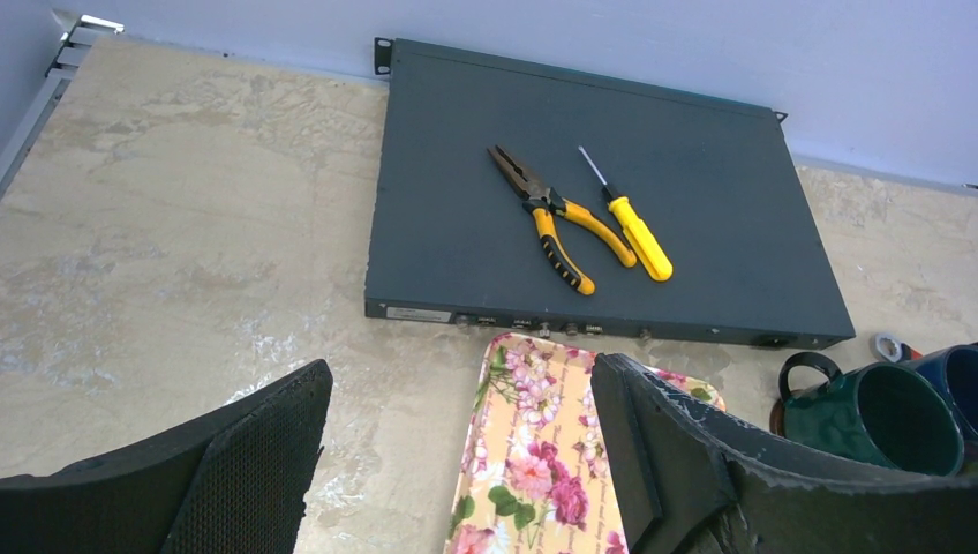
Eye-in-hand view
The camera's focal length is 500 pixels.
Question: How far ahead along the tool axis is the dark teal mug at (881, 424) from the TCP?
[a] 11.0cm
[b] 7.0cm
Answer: [a] 11.0cm

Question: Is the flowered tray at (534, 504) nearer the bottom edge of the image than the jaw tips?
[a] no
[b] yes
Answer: [b] yes

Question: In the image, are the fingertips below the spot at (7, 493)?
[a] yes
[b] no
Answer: [b] no

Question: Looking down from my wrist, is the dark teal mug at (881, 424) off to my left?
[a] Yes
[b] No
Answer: [b] No

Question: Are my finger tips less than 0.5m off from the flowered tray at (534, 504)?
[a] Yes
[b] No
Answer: [a] Yes

